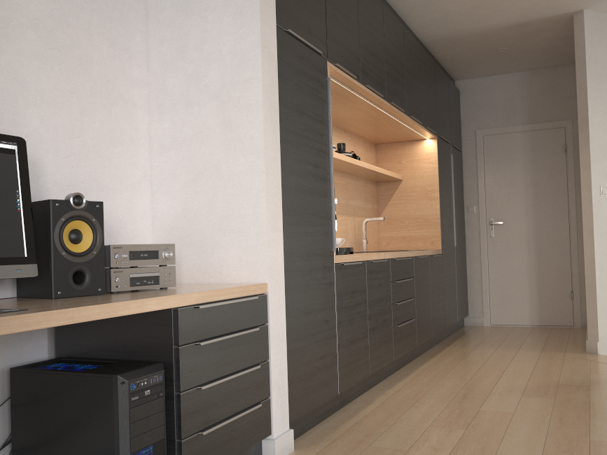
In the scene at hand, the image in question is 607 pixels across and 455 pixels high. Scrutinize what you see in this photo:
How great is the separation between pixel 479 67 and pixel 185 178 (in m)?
4.49

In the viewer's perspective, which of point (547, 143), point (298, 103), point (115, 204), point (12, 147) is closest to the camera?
point (12, 147)

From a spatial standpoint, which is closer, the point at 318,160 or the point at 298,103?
the point at 298,103

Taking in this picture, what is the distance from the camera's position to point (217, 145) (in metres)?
2.74

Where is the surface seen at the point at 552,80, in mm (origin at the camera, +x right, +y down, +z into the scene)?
(2594, -1533, 6434)

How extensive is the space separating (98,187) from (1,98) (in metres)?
0.53

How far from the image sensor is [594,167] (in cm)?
483

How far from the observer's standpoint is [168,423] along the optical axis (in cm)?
206

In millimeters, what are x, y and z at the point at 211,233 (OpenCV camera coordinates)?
(-403, 26, 2741)

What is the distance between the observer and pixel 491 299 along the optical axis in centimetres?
665

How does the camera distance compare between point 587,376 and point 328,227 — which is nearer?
point 328,227

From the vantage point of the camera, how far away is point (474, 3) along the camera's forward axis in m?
4.69

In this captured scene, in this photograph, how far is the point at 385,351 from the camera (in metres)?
4.03

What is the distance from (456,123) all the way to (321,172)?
12.6 ft

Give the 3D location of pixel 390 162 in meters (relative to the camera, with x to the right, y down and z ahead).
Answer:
(0.82, -0.62, 5.88)

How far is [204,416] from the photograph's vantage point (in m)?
2.16

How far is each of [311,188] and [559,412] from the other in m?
1.72

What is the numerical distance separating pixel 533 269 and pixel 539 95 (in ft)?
6.00

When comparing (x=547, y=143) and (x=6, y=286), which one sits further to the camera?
(x=547, y=143)

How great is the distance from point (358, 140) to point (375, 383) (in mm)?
2354

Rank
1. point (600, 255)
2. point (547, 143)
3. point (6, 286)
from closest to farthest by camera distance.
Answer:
1. point (6, 286)
2. point (600, 255)
3. point (547, 143)

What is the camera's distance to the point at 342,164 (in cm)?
461

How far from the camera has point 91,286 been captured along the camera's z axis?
2142mm
